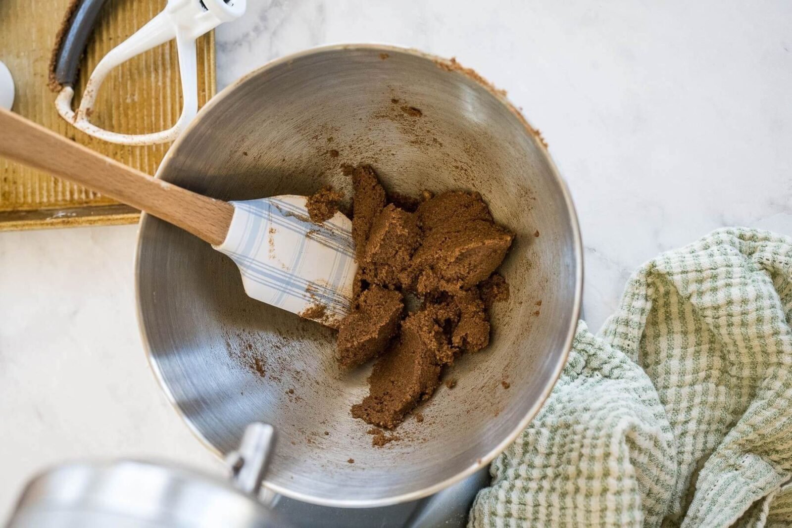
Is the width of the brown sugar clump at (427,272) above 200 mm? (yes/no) no
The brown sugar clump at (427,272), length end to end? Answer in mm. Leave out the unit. 129
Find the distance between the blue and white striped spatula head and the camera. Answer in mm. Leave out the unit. 446
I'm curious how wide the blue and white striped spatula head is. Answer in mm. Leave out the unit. 59
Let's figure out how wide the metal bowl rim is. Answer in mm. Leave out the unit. 200
